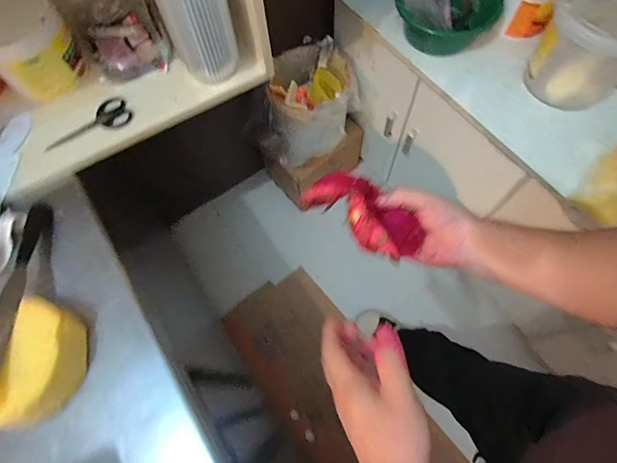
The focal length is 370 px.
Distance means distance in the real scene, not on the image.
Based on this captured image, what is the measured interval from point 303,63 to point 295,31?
90 millimetres

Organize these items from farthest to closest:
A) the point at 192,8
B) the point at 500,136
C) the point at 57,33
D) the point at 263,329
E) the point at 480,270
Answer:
the point at 263,329 > the point at 500,136 > the point at 57,33 > the point at 192,8 > the point at 480,270

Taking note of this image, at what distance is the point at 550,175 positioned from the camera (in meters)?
0.78

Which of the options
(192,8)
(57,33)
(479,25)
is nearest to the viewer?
(192,8)

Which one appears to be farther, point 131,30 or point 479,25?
point 479,25

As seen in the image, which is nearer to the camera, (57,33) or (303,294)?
(57,33)

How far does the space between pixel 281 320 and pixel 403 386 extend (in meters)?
1.06

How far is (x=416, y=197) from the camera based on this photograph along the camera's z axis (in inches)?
16.15

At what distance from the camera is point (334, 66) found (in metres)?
1.14

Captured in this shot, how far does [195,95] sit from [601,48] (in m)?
0.75

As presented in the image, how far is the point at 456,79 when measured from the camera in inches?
34.19

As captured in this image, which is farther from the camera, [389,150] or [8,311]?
[389,150]

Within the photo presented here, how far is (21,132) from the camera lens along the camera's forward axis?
2.128ft

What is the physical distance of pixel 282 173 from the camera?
4.622 ft

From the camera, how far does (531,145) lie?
2.590 ft

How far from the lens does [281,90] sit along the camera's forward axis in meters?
1.06

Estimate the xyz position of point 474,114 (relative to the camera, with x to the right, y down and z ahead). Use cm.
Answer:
(37.6, -26.3, 83.1)

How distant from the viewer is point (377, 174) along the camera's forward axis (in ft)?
4.80

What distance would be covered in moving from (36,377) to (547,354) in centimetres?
121.9

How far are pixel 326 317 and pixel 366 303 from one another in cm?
20.9

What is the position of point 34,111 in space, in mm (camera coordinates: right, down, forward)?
(-492, -215, 661)

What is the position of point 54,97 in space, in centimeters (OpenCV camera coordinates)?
(-45.8, -24.2, 66.4)

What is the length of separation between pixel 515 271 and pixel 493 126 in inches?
21.71
